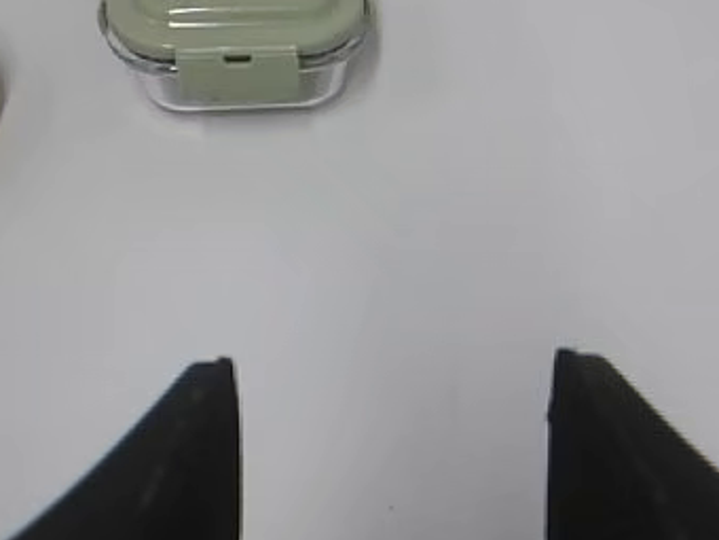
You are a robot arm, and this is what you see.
(1) What depth does the camera see the spot at (347, 342) at?
Solution: 15.1 in
(2) If I'm looking through this camera, how far away is the spot at (478, 83)?
Solution: 17.8 in
(3) What's the distance from my viewpoint to the spot at (227, 202)?
Solution: 16.4 in
(4) Camera-to-spot at (411, 486) range?
Solution: 13.9 in
